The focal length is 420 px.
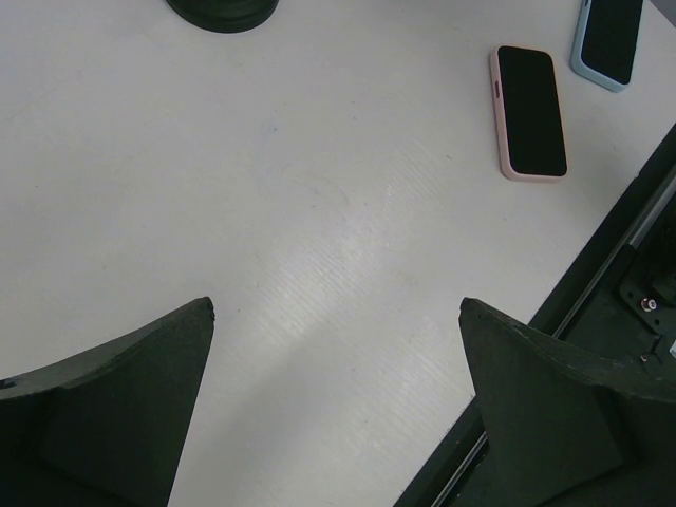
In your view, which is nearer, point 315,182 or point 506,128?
point 315,182

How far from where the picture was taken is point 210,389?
0.33 metres

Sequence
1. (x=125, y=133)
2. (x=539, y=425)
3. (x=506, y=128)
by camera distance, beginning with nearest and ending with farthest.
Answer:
(x=539, y=425) → (x=125, y=133) → (x=506, y=128)

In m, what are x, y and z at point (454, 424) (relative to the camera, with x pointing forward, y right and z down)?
(0.368, 0.102, 0.146)

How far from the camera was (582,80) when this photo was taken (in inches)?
18.49

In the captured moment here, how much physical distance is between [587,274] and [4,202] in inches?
20.99

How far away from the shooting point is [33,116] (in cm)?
33.2

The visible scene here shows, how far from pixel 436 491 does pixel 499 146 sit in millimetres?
336

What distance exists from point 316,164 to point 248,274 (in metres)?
0.12

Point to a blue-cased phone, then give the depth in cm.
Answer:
(611,37), 47.6 cm

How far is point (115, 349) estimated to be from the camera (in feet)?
0.32

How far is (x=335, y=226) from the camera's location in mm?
373

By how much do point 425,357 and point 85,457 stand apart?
32.4 centimetres

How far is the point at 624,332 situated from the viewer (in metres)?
0.42

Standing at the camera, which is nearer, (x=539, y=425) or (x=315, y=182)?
(x=539, y=425)

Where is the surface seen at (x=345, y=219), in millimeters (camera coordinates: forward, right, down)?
(377, 5, -37)

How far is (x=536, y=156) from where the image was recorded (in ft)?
1.39

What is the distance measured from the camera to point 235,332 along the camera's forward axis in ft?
1.11
